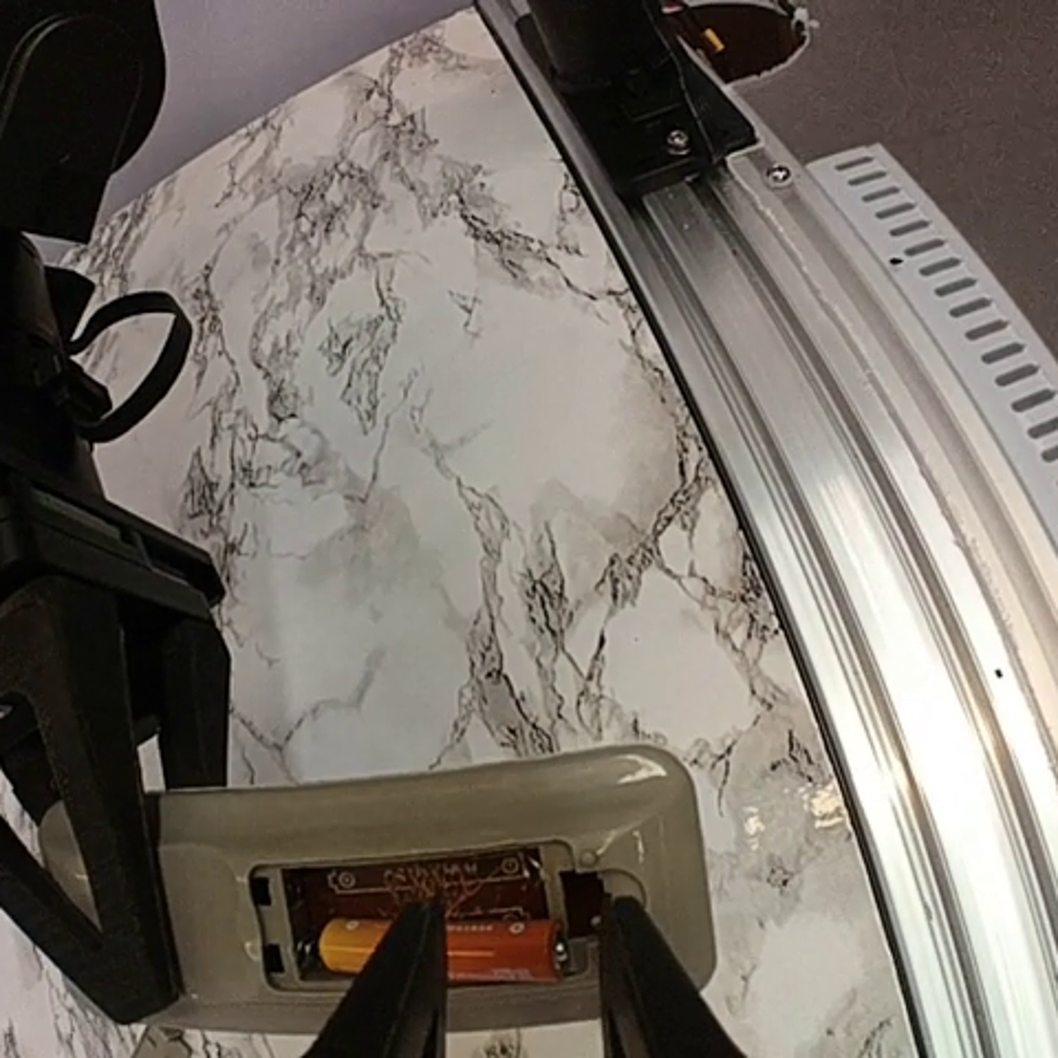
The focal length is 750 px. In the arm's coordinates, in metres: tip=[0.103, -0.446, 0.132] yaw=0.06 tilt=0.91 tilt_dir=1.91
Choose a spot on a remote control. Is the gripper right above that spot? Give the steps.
Remote control: pixel (644, 821)
Where the gripper would land: (557, 923)
Offset right in the picture ≈ 0.014 m
Offset up in the picture ≈ 0.016 m
Picture right, in the arm's axes = (cos(yaw), sin(yaw)) = (cos(0.06), sin(0.06)) = (0.998, 0.060)
Picture up, in the arm's axes = (-sin(yaw), cos(yaw)) = (-0.060, 0.998)
Move = offset right × picture right + offset up × picture up = 0.014 × (0.998, 0.060) + 0.016 × (-0.060, 0.998) = (0.013, 0.017) m
Goal = tip + move = (0.103, -0.446) + (0.013, 0.017) = (0.116, -0.429) m
Length of the move = √(0.013² + 0.017²) = 0.021 m
Lined up (within 0.02 m)? 0.021 ≥ 0.02, so no
